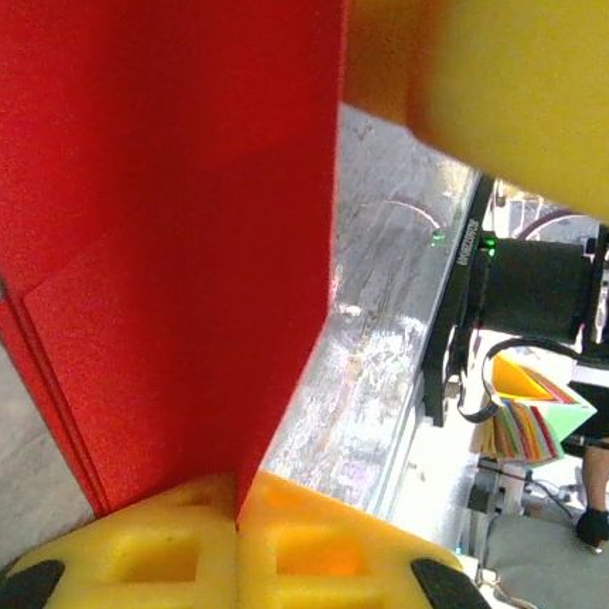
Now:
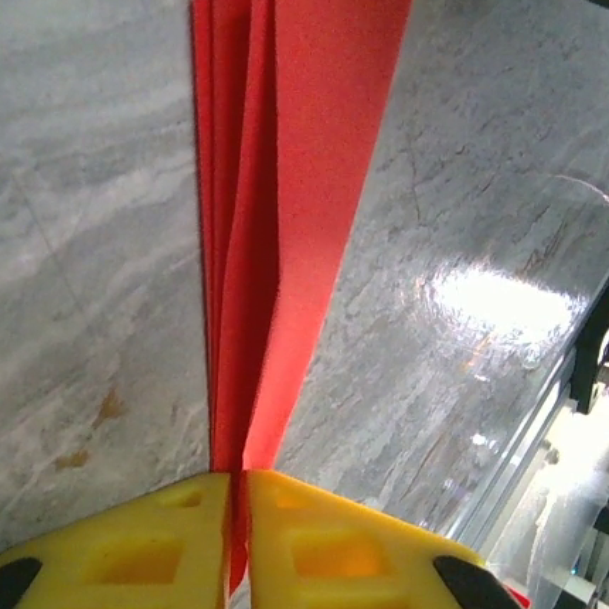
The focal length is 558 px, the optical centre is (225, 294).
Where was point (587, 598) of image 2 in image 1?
[473, 572]
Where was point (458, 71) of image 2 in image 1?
hidden
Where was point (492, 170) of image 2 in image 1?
hidden
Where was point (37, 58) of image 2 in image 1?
out of view
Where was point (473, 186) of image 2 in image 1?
hidden
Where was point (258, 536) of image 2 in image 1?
on the gripper
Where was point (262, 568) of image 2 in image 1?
on the gripper
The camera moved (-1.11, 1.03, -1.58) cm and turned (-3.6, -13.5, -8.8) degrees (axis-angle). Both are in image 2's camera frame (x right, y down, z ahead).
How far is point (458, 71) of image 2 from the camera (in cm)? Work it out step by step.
Same point in image 1: hidden, so can't triangulate
Depth ~ 10.7 cm
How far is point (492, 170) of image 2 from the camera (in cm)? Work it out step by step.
Same point in image 1: hidden, so can't triangulate
Depth ~ 13.4 cm
